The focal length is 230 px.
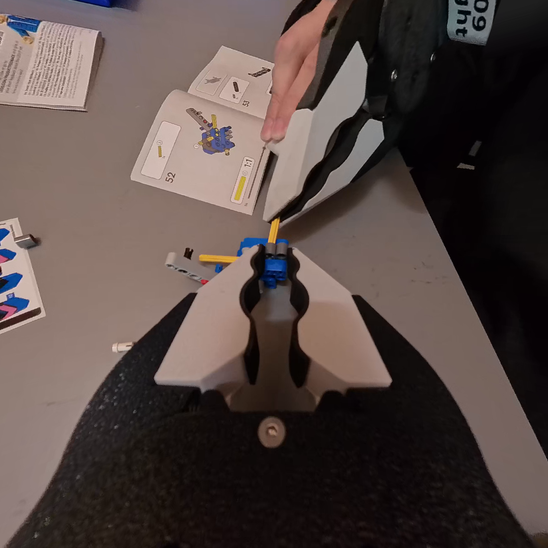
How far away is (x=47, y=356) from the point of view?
5.10 inches

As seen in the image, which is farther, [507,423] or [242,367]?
[507,423]

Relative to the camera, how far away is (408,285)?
0.201 m

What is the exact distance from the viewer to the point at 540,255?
169 mm

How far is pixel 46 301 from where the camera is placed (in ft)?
0.463

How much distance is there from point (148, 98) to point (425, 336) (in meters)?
0.345

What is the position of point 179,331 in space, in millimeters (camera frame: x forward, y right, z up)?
(79, -33, -20)

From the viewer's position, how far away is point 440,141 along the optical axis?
27.2cm

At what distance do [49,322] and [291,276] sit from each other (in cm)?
14.6

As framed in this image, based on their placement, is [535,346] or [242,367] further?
[535,346]

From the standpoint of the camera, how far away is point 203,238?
18.2cm

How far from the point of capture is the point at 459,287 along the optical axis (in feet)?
0.691

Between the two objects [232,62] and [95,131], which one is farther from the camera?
[232,62]

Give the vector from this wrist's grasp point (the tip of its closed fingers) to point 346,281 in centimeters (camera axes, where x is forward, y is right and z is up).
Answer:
(3.7, 6.0, -2.1)

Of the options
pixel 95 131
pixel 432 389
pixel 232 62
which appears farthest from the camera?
pixel 232 62

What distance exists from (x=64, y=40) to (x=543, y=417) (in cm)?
54.5

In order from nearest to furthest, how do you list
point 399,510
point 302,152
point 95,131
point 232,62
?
point 399,510 → point 302,152 → point 95,131 → point 232,62

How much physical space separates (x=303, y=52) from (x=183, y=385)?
190 millimetres

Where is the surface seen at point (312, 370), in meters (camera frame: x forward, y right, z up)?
(0.068, 0.011, -0.029)

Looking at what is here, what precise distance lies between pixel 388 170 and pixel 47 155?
32.5 cm

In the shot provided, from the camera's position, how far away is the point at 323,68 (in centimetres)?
11.7

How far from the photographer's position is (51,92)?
21.0 cm

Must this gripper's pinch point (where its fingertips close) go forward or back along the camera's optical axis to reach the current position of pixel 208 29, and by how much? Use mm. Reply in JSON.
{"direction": "forward", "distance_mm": 168}

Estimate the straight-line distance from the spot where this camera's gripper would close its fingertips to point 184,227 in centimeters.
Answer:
8.0

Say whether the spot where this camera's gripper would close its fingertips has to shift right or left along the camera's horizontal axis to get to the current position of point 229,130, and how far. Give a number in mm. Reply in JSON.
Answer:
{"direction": "left", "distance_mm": 42}

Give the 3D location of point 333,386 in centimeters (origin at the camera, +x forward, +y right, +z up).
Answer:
(6.4, 1.7, -3.2)

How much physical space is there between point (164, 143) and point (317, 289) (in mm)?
194
